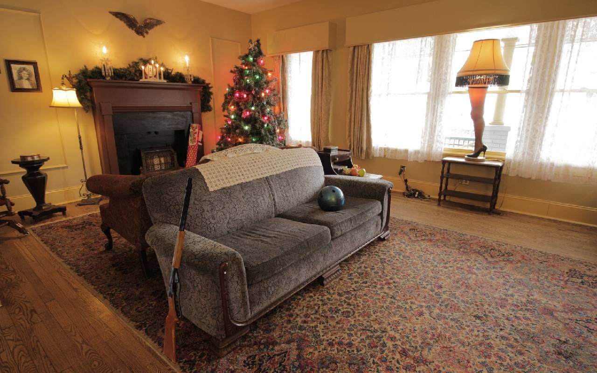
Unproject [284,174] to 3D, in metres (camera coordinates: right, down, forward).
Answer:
(-0.13, -0.11, 2.79)

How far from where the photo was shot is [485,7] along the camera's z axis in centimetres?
369

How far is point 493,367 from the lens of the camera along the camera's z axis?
63.1 inches

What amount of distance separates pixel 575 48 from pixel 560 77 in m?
0.30

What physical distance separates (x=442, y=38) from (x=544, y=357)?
12.5 ft

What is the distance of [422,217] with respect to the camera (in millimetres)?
3785

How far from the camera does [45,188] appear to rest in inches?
150

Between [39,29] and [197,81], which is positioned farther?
[197,81]

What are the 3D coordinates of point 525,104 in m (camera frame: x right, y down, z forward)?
(2.69, -0.97, 3.63)

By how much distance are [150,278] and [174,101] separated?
353 centimetres

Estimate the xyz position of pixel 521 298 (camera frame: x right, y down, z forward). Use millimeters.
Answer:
(1582, 793, 2176)

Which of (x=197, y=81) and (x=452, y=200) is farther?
(x=197, y=81)

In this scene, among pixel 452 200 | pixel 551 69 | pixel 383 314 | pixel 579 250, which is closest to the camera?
pixel 383 314

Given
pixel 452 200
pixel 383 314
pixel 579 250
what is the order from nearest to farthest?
pixel 383 314 → pixel 579 250 → pixel 452 200

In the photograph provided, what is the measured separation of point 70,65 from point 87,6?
2.82 ft

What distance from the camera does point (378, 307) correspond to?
81.6 inches

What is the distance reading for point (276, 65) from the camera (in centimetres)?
596

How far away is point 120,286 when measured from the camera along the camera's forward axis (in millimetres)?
2330

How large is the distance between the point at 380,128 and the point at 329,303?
11.3ft

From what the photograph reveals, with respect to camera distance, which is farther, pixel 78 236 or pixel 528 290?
pixel 78 236

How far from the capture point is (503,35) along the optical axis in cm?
384

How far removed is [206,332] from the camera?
5.58 feet

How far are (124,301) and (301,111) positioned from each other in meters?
4.49
